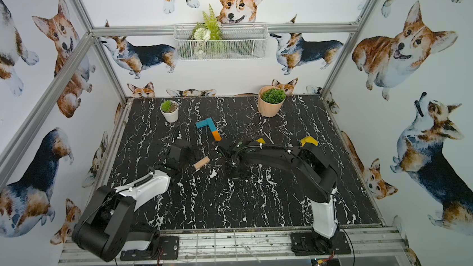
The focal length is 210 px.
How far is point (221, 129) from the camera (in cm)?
109.5
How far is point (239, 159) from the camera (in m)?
0.691
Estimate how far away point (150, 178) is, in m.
0.575
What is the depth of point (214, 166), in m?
0.962
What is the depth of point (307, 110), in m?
1.176
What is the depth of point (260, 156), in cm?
61.1
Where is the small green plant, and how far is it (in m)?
(166, 107), 1.060 m
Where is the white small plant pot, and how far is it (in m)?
(170, 109), 1.069 m
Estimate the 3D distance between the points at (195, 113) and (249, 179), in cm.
46.1
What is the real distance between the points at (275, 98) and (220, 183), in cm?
50.3
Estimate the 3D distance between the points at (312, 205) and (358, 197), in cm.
44.5
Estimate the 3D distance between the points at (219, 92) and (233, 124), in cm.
24.4
